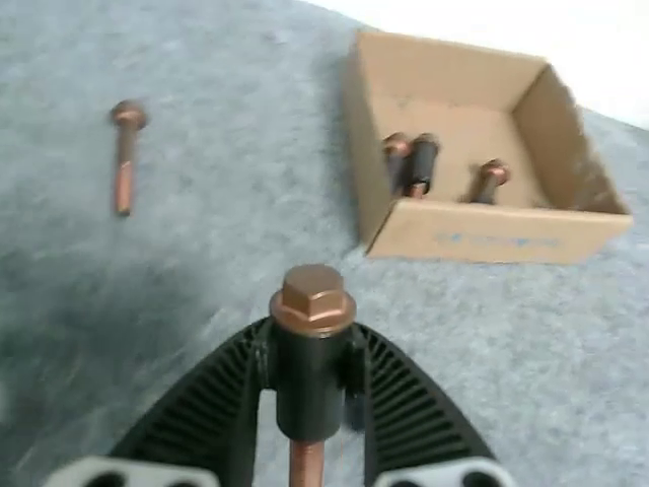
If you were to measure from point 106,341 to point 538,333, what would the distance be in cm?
23.5

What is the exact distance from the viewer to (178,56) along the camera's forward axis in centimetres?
33.7

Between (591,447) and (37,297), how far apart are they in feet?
0.942

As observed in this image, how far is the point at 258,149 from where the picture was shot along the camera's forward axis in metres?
0.303

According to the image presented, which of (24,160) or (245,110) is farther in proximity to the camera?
(245,110)

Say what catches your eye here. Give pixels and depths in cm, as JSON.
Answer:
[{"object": "held sleeve", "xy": [307, 397], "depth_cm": 11.2}]

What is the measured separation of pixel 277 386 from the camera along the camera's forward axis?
0.116 m

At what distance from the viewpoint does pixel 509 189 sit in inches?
13.24

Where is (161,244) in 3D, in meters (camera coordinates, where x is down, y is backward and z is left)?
(0.000, -0.245, 0.094)

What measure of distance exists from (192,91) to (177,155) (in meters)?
0.063

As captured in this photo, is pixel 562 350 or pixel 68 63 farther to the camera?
pixel 68 63

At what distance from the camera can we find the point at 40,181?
247 mm

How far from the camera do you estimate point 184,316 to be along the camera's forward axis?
0.742 ft

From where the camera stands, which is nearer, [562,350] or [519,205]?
[562,350]

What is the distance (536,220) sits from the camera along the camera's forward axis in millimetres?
257

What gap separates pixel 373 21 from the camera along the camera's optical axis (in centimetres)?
42.2

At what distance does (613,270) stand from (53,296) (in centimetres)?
34.2

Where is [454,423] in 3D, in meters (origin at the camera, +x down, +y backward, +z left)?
(0.034, -0.087, -0.022)
